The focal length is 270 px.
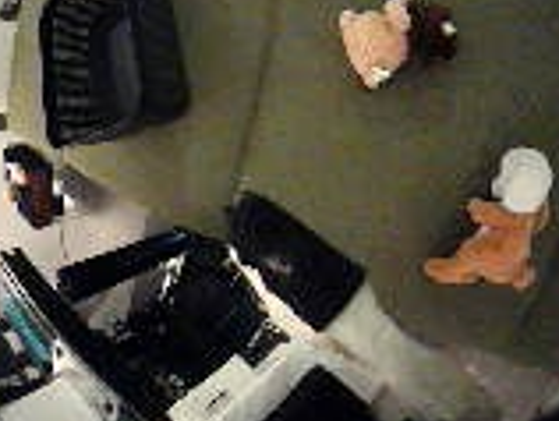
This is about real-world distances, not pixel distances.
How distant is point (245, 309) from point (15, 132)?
109.2 cm

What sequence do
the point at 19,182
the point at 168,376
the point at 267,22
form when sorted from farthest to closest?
1. the point at 19,182
2. the point at 168,376
3. the point at 267,22

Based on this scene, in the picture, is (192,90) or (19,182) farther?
(19,182)

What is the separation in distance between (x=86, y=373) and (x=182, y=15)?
0.622 meters

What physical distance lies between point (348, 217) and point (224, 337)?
447 mm

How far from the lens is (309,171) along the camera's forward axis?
0.419 meters

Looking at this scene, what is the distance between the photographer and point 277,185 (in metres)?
0.437

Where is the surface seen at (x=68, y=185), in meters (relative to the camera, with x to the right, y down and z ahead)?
(-1.255, -0.118, 1.272)

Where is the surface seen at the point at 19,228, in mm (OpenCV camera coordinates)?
(-2315, 272, 1675)

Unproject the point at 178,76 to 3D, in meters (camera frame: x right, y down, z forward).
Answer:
(-0.160, -0.231, 0.398)

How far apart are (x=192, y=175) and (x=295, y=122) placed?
209 millimetres

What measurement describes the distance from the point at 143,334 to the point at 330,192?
596 millimetres

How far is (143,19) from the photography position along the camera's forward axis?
306mm

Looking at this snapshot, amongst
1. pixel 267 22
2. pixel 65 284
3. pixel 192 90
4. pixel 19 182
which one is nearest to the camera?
pixel 65 284

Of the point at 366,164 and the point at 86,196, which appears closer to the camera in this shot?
the point at 366,164

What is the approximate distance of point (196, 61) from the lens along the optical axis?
1.377 feet

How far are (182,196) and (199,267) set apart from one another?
0.230 m

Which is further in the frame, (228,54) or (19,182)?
(19,182)

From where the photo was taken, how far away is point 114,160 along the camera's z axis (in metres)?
0.528

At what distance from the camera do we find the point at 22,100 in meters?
0.619

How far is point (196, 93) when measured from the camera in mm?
435

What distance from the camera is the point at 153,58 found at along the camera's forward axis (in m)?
0.332

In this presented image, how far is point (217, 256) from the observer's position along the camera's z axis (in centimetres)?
63.6
